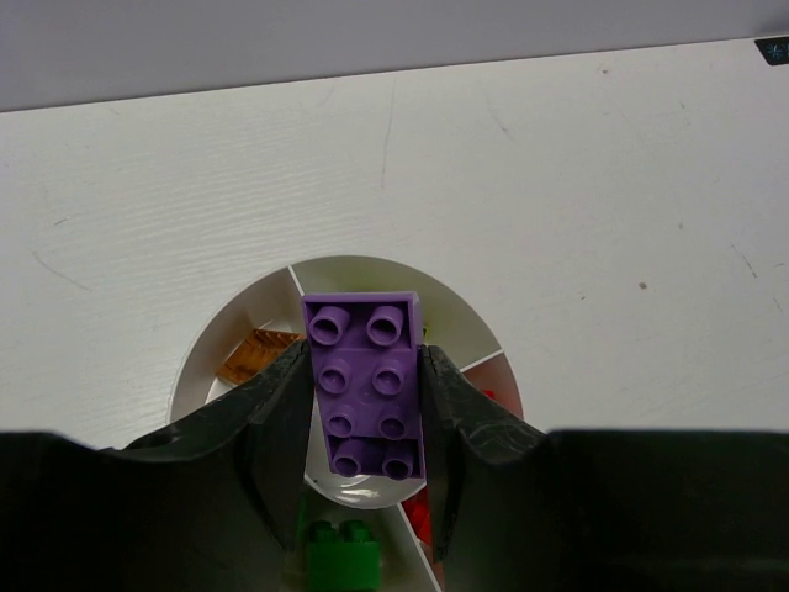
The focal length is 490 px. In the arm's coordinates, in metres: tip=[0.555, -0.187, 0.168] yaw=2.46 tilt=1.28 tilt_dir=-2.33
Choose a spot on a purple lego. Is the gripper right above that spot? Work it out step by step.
Purple lego: pixel (363, 333)
Going straight down, the gripper lands at: (367, 355)
Gap right in the image ≈ -0.004 m
Gap up in the image ≈ 0.003 m
Image right, in the arm's axes = (cos(yaw), sin(yaw)) = (cos(2.46), sin(2.46)) = (-0.777, 0.630)
Image up, in the arm's axes = (-sin(yaw), cos(yaw)) = (-0.630, -0.777)
Move = gap right · image right + gap up · image up = -0.004 · (-0.777, 0.630) + 0.003 · (-0.630, -0.777) = (0.001, -0.005) m
New position = tip + move = (0.555, -0.187) + (0.001, -0.005) = (0.556, -0.192) m
Distance to move = √(0.001² + (-0.005)²) = 0.005 m
Lined up (within 0.02 m)? 0.005 < 0.02, so yes
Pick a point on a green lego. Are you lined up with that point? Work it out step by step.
Green lego: pixel (343, 560)
Going straight down, the gripper lands at: (367, 355)
Gap right in the image ≈ 0.009 m, ignoring height (the point only appears left of the landing spot because of the viewpoint)
Gap up in the image ≈ -0.068 m
Image right, in the arm's axes = (cos(yaw), sin(yaw)) = (cos(2.46), sin(2.46)) = (-0.777, 0.630)
Image up, in the arm's axes = (-sin(yaw), cos(yaw)) = (-0.630, -0.777)
Move = gap right · image right + gap up · image up = 0.009 · (-0.777, 0.630) + (-0.068) · (-0.630, -0.777) = (0.036, 0.059) m
New position = tip + move = (0.555, -0.187) + (0.036, 0.059) = (0.591, -0.128) m
Distance to move = √(0.036² + 0.059²) = 0.069 m
Lined up (within 0.02 m)? 0.069 ≥ 0.02, so no
